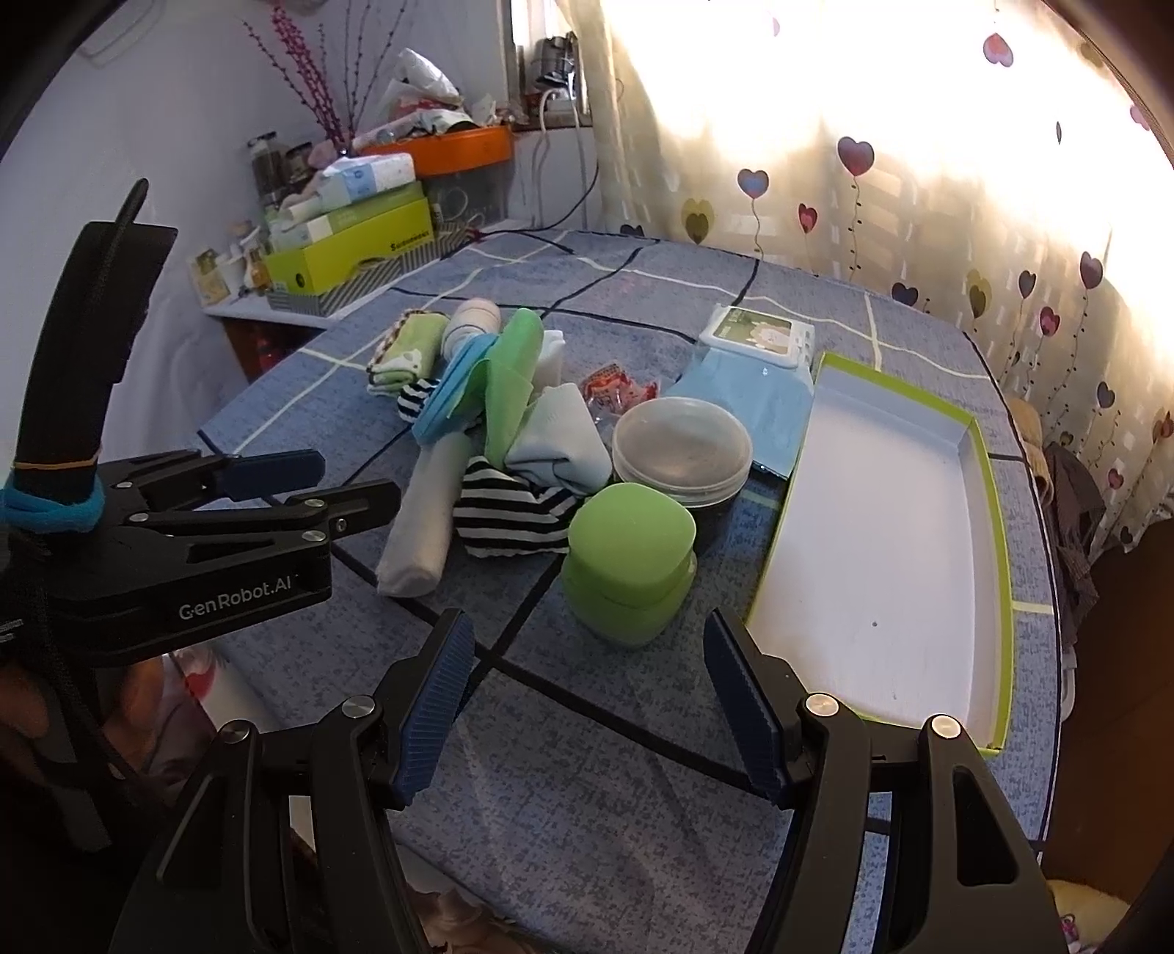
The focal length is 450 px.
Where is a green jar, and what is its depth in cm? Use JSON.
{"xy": [632, 562], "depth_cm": 17.1}
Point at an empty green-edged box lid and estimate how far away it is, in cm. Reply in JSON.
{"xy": [881, 558], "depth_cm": 22.6}
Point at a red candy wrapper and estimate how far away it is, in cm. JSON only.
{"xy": [610, 386], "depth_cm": 29.8}
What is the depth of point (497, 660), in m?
0.204
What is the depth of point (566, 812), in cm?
15.3
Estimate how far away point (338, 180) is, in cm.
47.7
